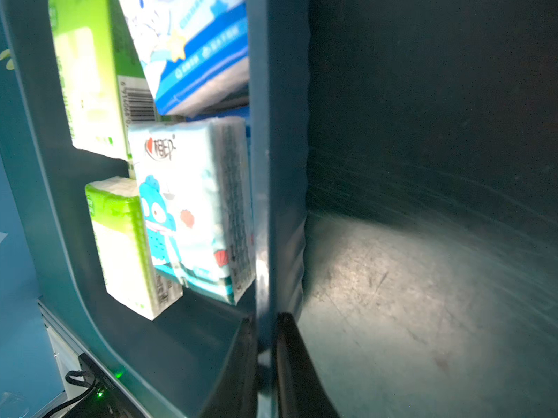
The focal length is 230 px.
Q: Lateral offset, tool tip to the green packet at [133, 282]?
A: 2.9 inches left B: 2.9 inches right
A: A
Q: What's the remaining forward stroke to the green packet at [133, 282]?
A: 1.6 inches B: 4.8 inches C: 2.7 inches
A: A
